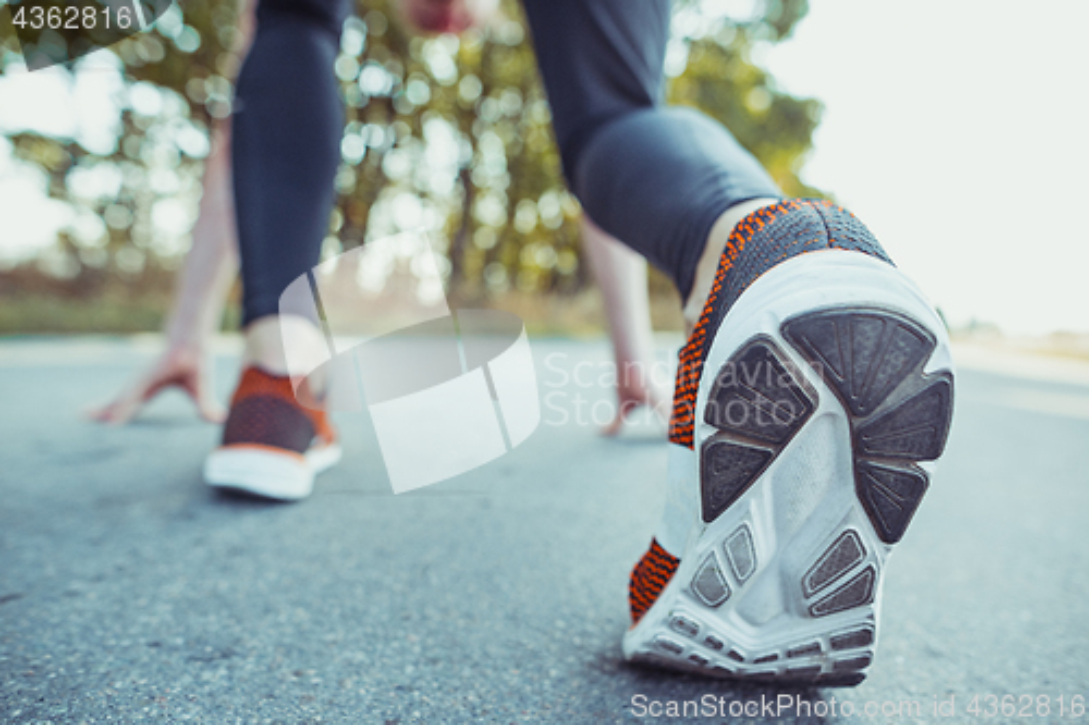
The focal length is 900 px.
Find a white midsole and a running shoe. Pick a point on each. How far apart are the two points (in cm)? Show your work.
White midsole: at (793, 477), depth ≈ 39.7 cm
Running shoe: at (793, 453), depth ≈ 39.6 cm
Offset across the image ≈ 1.1 cm
Depth offset = 39.7 − 39.6 = 0.1 cm
Straight-line distance = √(offset across the image² + depth offset²) = √(1.1² + 0.1²) = 1.1 cm
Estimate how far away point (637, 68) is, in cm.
57.1
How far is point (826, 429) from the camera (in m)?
0.392
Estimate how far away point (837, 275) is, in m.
0.384
